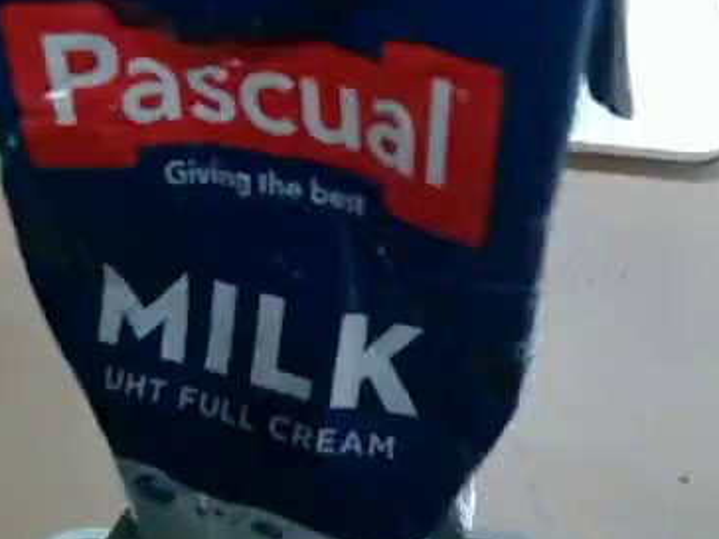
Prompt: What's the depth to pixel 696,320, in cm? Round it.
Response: 38 centimetres

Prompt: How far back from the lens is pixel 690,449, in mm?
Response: 333 millimetres

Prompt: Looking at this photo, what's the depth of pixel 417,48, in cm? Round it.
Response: 7 centimetres

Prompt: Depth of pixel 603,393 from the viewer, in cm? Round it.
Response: 35 centimetres

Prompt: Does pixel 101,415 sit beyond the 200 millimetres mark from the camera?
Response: nope

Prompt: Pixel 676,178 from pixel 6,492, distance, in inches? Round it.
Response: 15 inches

